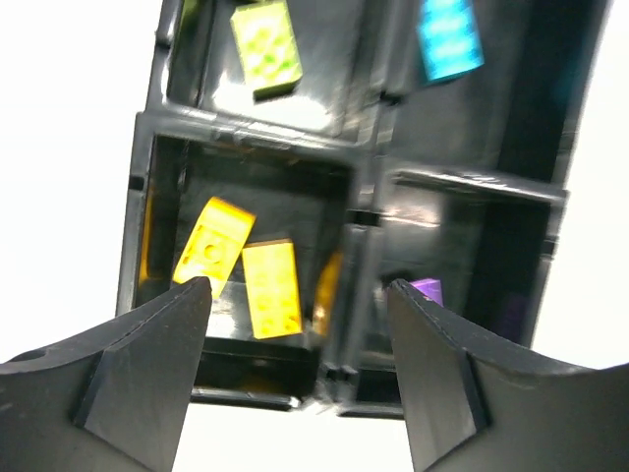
sideways move to the yellow-green brick:
2.5 cm to the left.
forward gripper travel left to the yellow-green brick:
17.1 cm.
